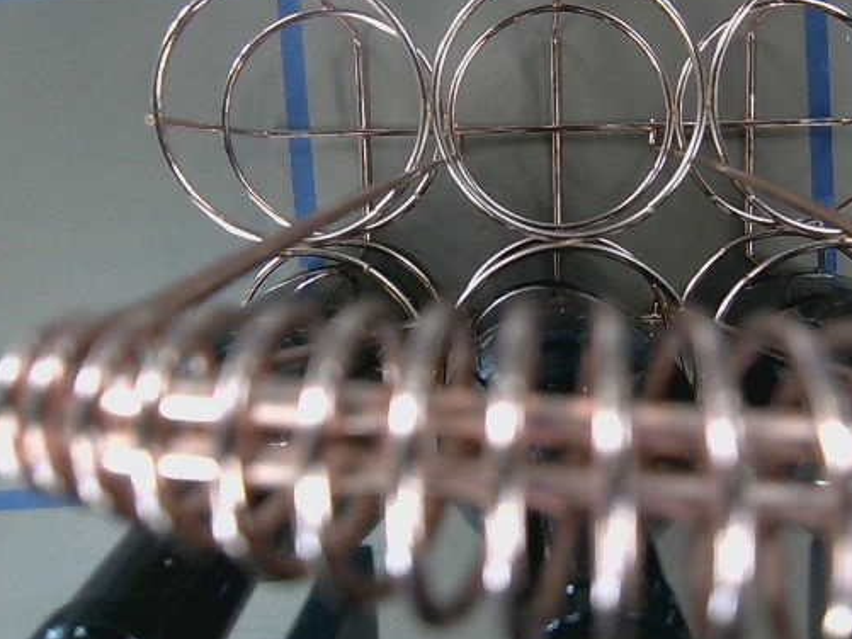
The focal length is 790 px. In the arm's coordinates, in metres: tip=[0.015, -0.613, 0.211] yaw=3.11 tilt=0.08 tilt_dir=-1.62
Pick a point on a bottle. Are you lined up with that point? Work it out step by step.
Bottle: pixel (157, 607)
Where the gripper would land: (555, 382)
Gap right in the image ≈ -0.071 m
Gap up in the image ≈ 0.007 m (measured in the arm's xy plane; from this camera angle, the point appears below the landing spot)
Image right, in the arm's axes = (cos(yaw), sin(yaw)) = (cos(3.11), sin(3.11)) = (-1.000, 0.032)
Image up, in the arm's axes = (-sin(yaw), cos(yaw)) = (-0.032, -1.000)
Move = gap right * image right + gap up * image up = -0.071 * (-1.000, 0.032) + 0.007 * (-0.032, -1.000) = (0.071, -0.009) m
Goal = tip + move = (0.015, -0.613) + (0.071, -0.009) = (0.086, -0.622) m
Length of the move = sqrt(0.071^2 + (-0.009)^2) = 0.072 m
Lined up (within 0.02 m)? 0.072 >= 0.02, so no
